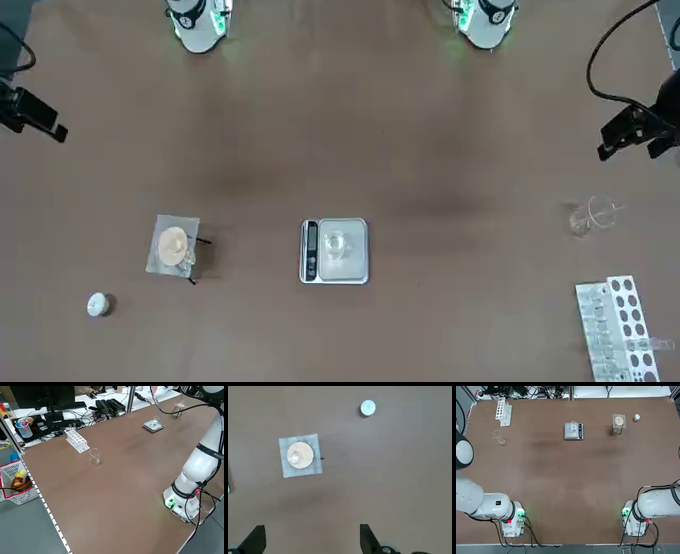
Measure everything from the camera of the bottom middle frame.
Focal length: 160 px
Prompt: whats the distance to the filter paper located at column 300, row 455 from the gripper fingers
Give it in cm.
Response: 36.1

